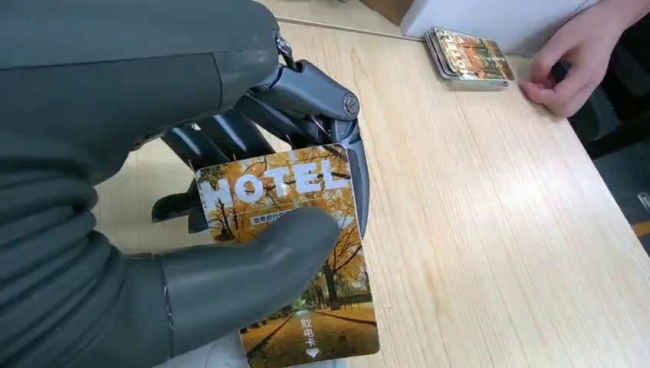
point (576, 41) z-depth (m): 0.344
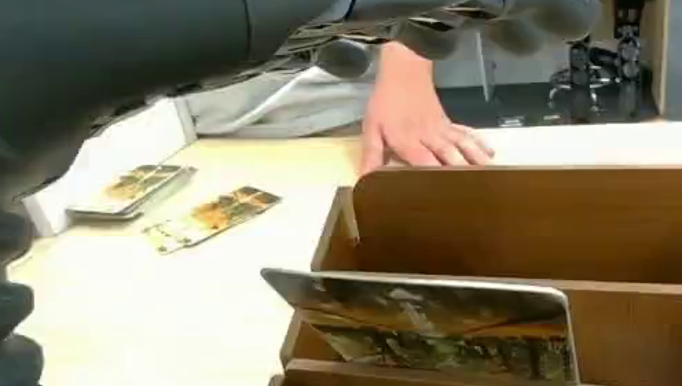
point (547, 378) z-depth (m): 0.097
